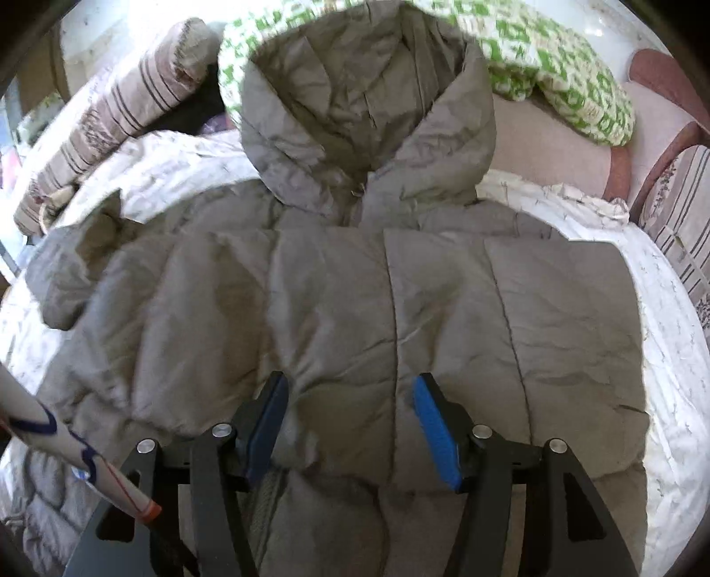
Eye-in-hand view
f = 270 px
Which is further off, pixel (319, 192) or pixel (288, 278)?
Pixel (319, 192), it's more distant.
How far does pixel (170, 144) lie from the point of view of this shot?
It's 369 mm away.
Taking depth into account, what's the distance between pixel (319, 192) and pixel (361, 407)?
Looks like 189 mm.
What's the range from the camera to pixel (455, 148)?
About 219 mm from the camera.
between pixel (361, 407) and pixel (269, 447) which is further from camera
Pixel (361, 407) is more distant.
